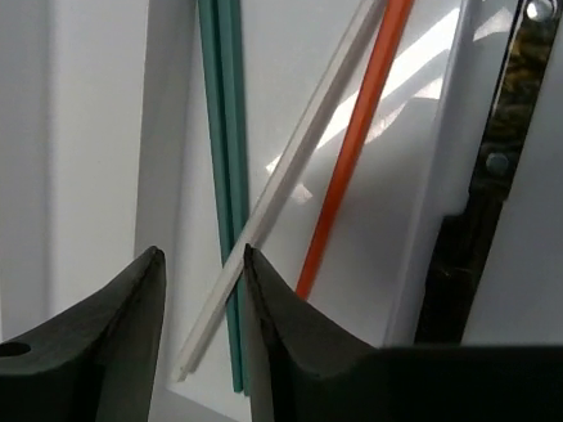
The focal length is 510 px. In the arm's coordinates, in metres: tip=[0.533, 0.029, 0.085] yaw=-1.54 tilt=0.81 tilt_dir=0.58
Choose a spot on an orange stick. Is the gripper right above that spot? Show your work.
Orange stick: pixel (373, 94)
Spot straight below the gripper: (284, 216)
Error right in the image: about 0.032 m
Error up in the image: about 0.048 m
Image right, in the arm's axes = (cos(yaw), sin(yaw)) = (cos(-1.54), sin(-1.54)) = (0.031, -1.000)
Image up, in the arm's axes = (-sin(yaw), cos(yaw)) = (1.000, 0.031)
Move = error right * image right + error up * image up = 0.032 * (0.031, -1.000) + 0.048 * (1.000, 0.031) = (0.049, -0.031) m
New position = tip + move = (0.533, 0.029) + (0.049, -0.031) = (0.582, -0.002) m
Length of the move = sqrt(0.049^2 + (-0.031)^2) = 0.058 m
Lined up (within 0.02 m)? 0.058 >= 0.02, so no
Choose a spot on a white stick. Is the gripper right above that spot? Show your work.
White stick: pixel (328, 100)
Spot straight below the gripper: (284, 216)
Error right in the image: about 0.016 m
Error up in the image: about 0.046 m
Image right, in the arm's axes = (cos(yaw), sin(yaw)) = (cos(-1.54), sin(-1.54)) = (0.031, -1.000)
Image up, in the arm's axes = (-sin(yaw), cos(yaw)) = (1.000, 0.031)
Move = error right * image right + error up * image up = 0.016 * (0.031, -1.000) + 0.046 * (1.000, 0.031) = (0.046, -0.015) m
New position = tip + move = (0.533, 0.029) + (0.046, -0.015) = (0.579, 0.014) m
Length of the move = sqrt(0.046^2 + (-0.015)^2) = 0.048 m
Lined up (within 0.02 m)? 0.048 >= 0.02, so no
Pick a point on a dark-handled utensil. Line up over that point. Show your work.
Dark-handled utensil: pixel (514, 107)
Spot straight below the gripper: (284, 216)
Error right in the image: about 0.076 m
Error up in the image: about 0.045 m
Image right, in the arm's axes = (cos(yaw), sin(yaw)) = (cos(-1.54), sin(-1.54)) = (0.031, -1.000)
Image up, in the arm's axes = (-sin(yaw), cos(yaw)) = (1.000, 0.031)
Move = error right * image right + error up * image up = 0.076 * (0.031, -1.000) + 0.045 * (1.000, 0.031) = (0.047, -0.075) m
New position = tip + move = (0.533, 0.029) + (0.047, -0.075) = (0.580, -0.046) m
Length of the move = sqrt(0.047^2 + (-0.075)^2) = 0.089 m
Lined up before the move (within 0.02 m)? 0.089 >= 0.02, so no
